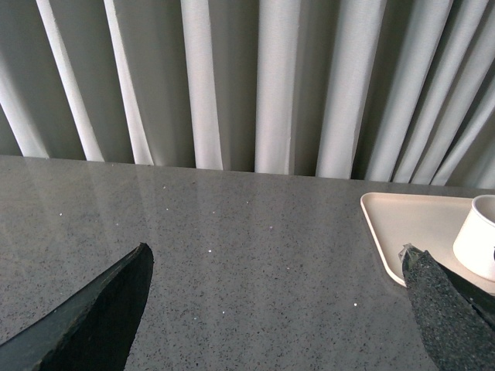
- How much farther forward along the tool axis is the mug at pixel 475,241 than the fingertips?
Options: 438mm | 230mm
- 230mm
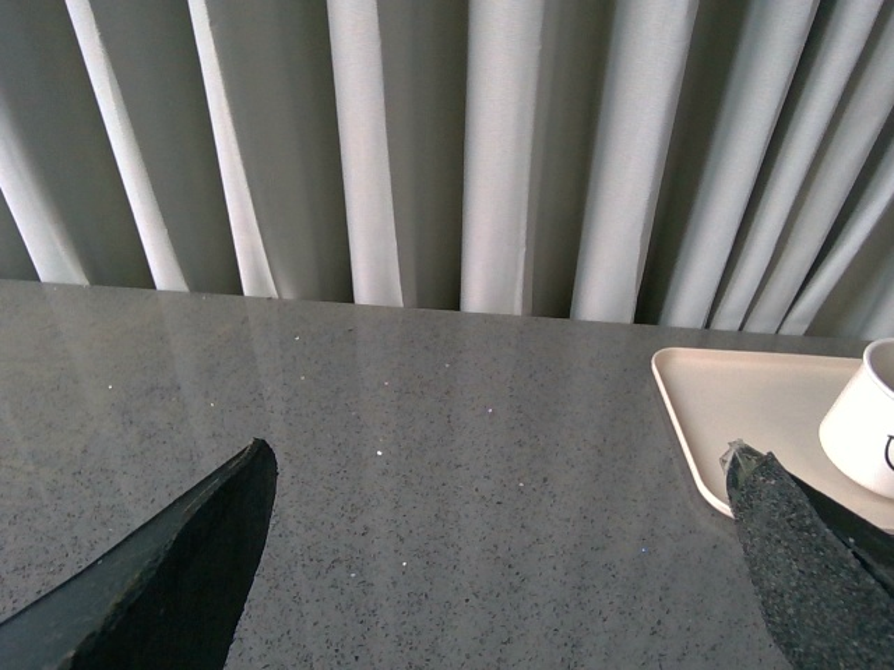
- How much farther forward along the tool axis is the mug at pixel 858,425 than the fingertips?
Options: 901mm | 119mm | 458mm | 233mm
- 233mm
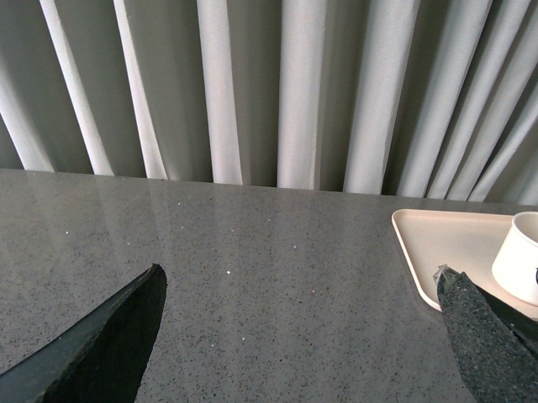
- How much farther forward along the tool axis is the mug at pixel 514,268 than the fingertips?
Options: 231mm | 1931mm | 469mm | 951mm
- 231mm
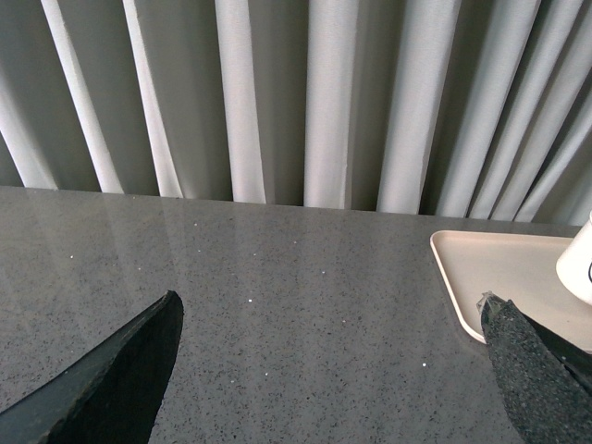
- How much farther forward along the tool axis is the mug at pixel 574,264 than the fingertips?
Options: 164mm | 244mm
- 244mm
